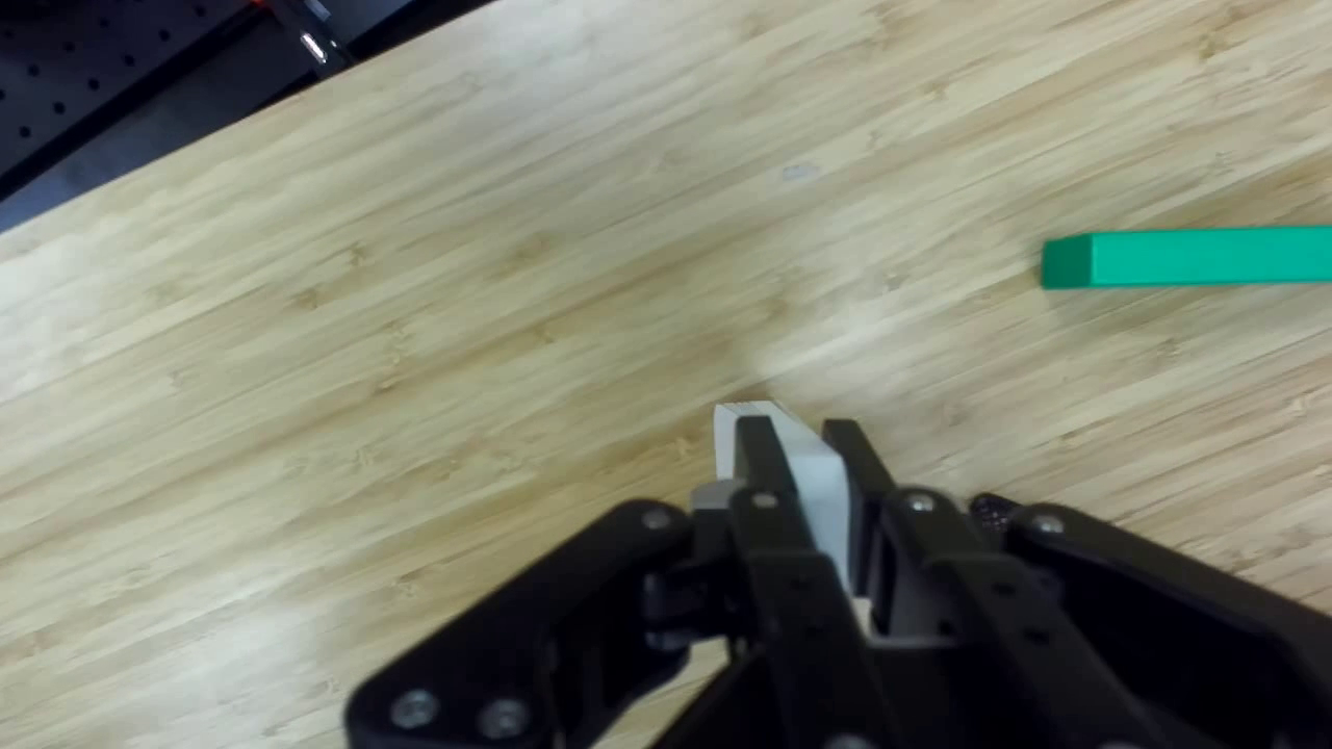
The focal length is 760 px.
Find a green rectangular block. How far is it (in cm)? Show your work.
Location: (1274, 253)
Edges: (1186, 230), (1187, 284)
Size in the image = √((1187 - 1186)² + (284 - 230)²) = 54 px
True size ≈ 1.5 cm
Distance = focal length × true size / size in the image = 760 × 1.5 / 54 = 21.1 cm
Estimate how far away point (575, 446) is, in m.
0.248
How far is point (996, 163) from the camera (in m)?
0.235
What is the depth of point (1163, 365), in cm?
23.9
